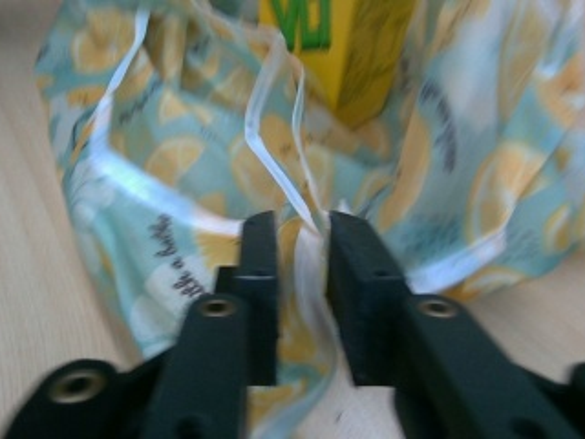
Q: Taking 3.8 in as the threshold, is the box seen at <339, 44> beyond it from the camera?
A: yep
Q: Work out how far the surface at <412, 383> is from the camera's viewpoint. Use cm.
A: 6.8
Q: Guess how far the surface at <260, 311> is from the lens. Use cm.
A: 7.8
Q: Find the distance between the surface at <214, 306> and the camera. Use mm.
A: 71
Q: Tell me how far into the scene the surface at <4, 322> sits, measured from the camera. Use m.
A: 0.153
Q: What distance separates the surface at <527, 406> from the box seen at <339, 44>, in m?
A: 0.157
